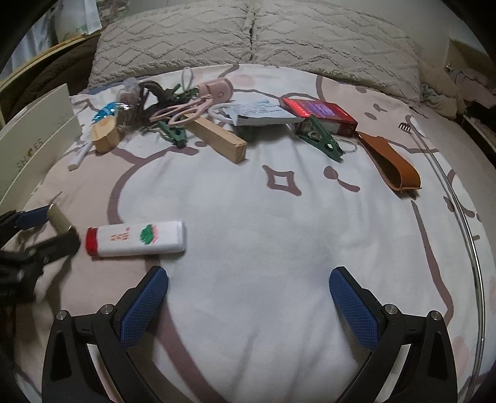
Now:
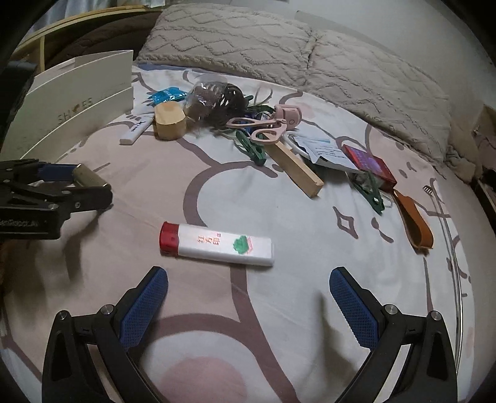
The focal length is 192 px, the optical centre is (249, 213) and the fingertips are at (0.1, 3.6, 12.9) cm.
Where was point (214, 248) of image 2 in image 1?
[124, 243]
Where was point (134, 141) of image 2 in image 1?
[78, 164]
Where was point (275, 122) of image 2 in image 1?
[200, 100]
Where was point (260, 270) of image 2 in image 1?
[174, 257]
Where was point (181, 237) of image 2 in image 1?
[99, 239]
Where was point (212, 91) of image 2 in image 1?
[131, 93]
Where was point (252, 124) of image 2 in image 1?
[175, 110]
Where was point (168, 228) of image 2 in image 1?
[90, 233]
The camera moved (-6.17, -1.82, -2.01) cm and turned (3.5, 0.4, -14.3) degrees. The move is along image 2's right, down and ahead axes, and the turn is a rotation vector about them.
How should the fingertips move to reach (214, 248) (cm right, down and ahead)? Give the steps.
Same point in image 1: (124, 243)
Lens distortion: too large to triangulate
Depth by eye ≈ 12.2 cm
Right of the camera = (x − centre x) × depth ÷ focal length = (214 − 249) × 12.2 ÷ 192 = -2.2 cm
Down from the camera = (y − centre y) × depth ÷ focal length = (248 − 213) × 12.2 ÷ 192 = 2.2 cm
From the fingertips = (right, down, depth) − fingertips = (-2.2, 2.2, 12.2) − (0.1, 3.6, 12.9) = (-2.3, -1.4, -0.7) cm
Between the fingers? maybe
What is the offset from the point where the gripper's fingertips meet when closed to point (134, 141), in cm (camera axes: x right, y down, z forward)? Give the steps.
Same point in image 1: (78, 164)
Lens distortion: too large to triangulate
Depth by eye ≈ 19.4 cm
Right of the camera ≈ -14.3 cm
Down from the camera ≈ -8.9 cm
From the fingertips = (right, down, depth) − fingertips = (-14.3, -8.9, 19.4) − (0.1, 3.6, 12.9) = (-14.4, -12.5, 6.5) cm
Between the fingers? no
